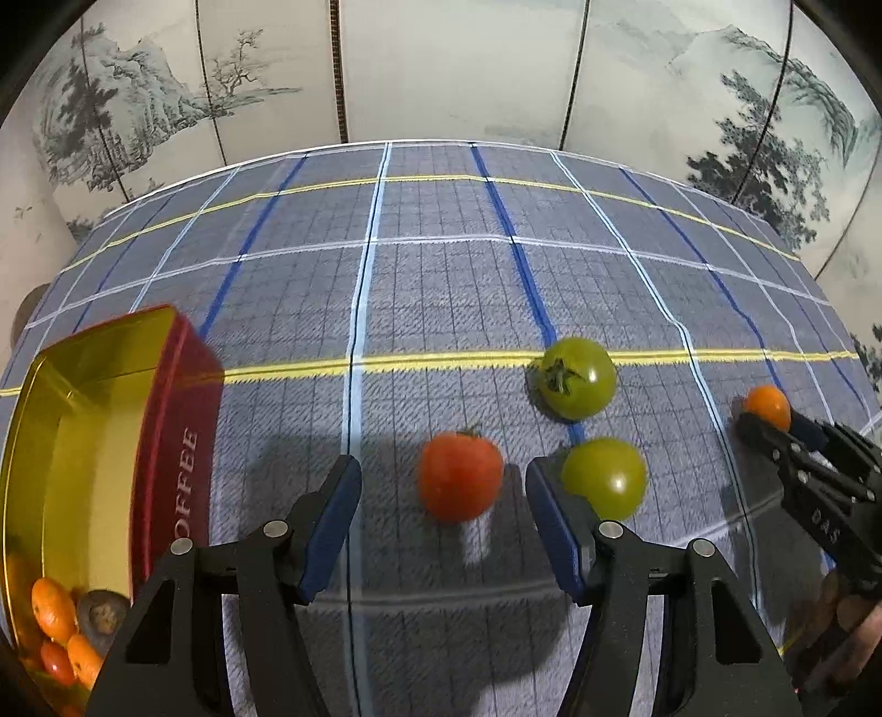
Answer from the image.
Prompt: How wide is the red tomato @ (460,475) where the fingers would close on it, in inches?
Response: Approximately 1.2 in

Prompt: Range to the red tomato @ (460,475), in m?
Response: Approximately 0.111 m

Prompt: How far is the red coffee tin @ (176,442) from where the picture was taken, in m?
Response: Approximately 0.106 m

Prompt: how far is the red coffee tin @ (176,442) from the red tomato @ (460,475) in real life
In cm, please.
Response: Approximately 11.6 cm

